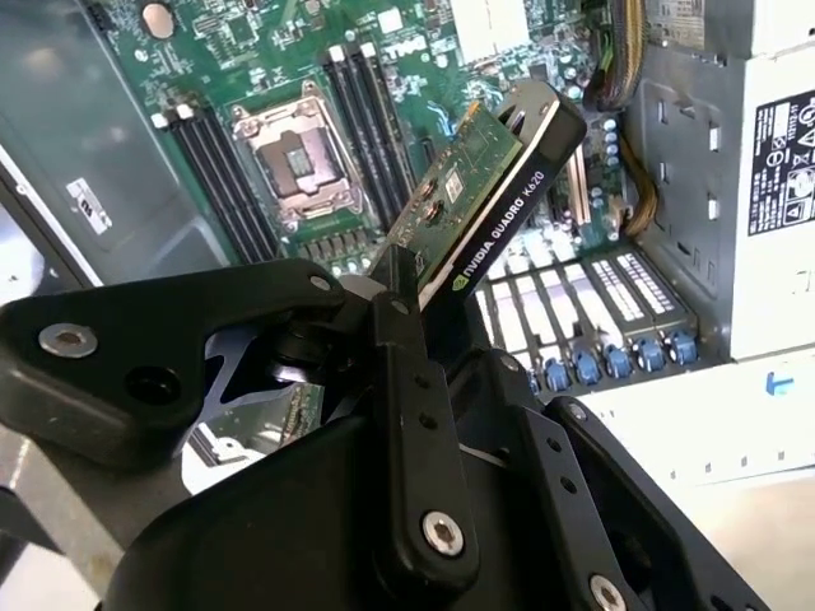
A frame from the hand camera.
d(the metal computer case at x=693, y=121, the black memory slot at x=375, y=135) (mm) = 204
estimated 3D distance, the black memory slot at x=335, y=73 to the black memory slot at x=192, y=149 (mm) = 122
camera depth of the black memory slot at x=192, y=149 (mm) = 373
